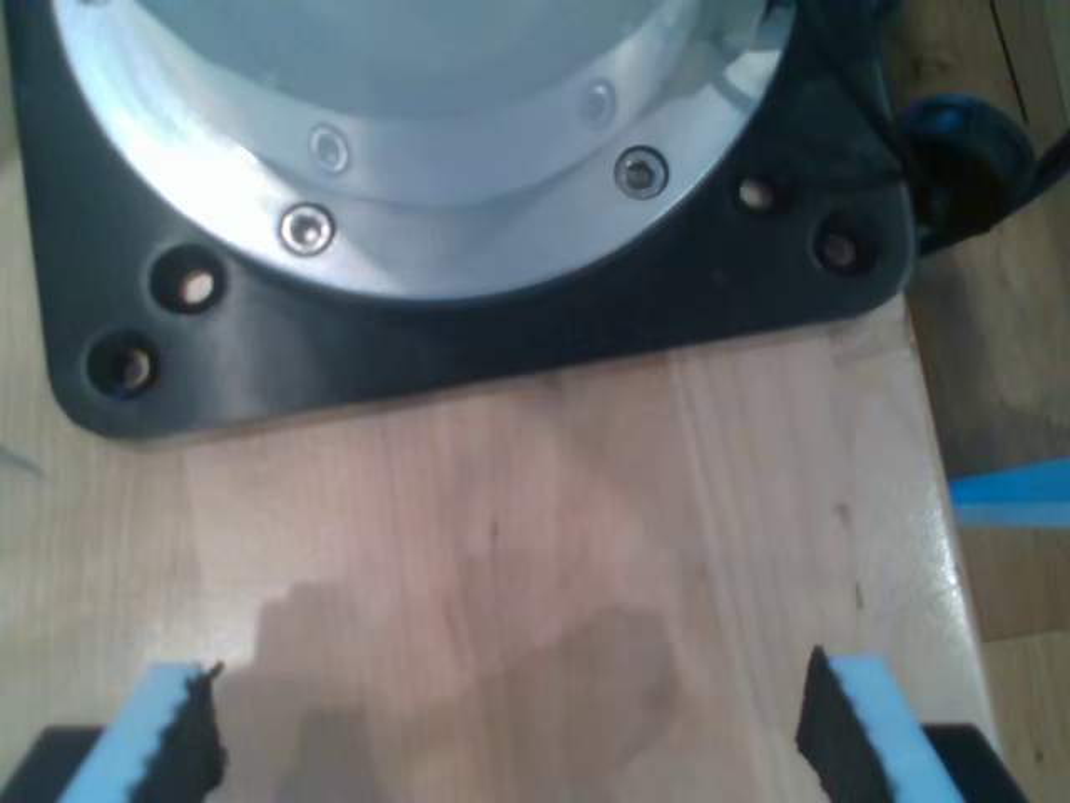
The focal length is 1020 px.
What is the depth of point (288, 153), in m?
0.12
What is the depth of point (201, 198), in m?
0.16
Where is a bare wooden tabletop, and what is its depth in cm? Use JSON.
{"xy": [552, 534], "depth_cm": 17.2}
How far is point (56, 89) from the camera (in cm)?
17.2
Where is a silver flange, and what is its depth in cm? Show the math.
Pixel: (468, 251)
Opposite edges: (119, 149), (728, 149)
Size in the image = 728 - 119 = 609 px
Real size ≈ 9.4 cm
Distance = focal length · real size / size in the image = 1020 · 9.4 / 609 = 15.7 cm
